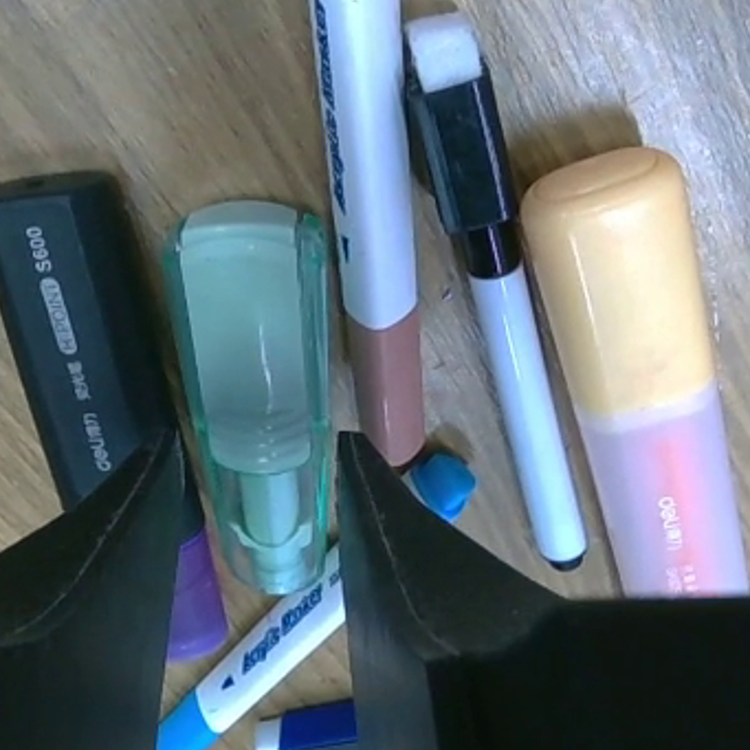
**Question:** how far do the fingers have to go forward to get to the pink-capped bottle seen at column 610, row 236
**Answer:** Roughly 0.011m.

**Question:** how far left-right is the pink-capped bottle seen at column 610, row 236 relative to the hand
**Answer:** Right 0.053m.

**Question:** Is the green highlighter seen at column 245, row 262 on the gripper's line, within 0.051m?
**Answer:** Yes.

